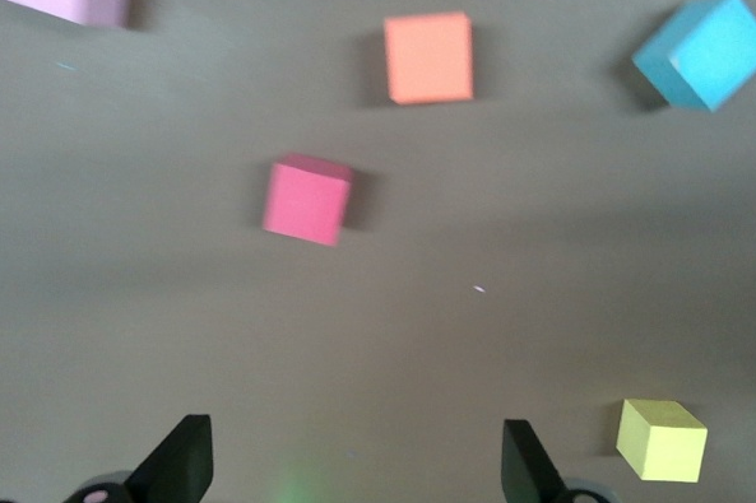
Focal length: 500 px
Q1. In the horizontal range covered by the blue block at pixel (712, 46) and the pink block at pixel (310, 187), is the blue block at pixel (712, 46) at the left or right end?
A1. right

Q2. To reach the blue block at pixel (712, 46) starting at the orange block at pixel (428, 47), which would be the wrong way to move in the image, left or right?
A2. left

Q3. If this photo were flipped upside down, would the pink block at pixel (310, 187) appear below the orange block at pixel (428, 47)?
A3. no

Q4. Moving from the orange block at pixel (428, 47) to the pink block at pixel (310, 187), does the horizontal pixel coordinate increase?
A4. no

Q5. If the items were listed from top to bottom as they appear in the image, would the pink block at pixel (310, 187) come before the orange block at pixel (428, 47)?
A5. no

